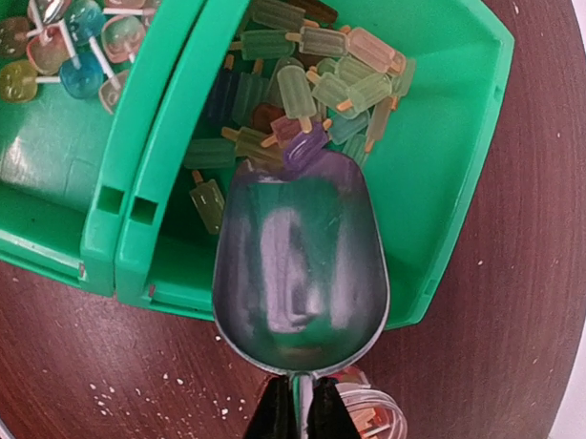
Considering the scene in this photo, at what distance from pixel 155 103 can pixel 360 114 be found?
4.68 inches

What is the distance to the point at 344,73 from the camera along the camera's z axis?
15.5 cm

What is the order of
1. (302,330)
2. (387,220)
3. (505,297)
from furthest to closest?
1. (505,297)
2. (387,220)
3. (302,330)

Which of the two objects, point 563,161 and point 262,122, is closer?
point 262,122

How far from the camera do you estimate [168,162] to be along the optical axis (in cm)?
8.4

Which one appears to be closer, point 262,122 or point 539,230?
point 262,122

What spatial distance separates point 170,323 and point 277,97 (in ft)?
0.456

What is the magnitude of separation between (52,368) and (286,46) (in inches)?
9.44

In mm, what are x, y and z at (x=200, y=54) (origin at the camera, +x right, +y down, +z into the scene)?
(-25, -45, 78)

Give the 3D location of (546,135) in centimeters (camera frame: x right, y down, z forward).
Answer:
(25.5, -8.4, 24.9)

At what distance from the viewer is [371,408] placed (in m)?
0.161

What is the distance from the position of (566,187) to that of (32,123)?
0.465 m

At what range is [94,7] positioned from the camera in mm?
110

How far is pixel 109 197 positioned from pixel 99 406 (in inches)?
6.91

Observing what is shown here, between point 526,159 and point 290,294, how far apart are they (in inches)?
10.67

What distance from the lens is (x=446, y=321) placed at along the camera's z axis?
0.780 feet

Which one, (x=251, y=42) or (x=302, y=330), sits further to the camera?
(x=251, y=42)

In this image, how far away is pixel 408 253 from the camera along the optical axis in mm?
150

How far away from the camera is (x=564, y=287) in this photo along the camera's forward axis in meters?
0.303

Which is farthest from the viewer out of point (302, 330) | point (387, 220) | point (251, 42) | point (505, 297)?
point (505, 297)

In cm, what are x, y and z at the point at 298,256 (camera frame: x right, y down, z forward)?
(0.2, 1.2, 10.6)

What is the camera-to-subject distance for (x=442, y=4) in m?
0.110

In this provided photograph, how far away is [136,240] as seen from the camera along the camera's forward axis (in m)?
0.090
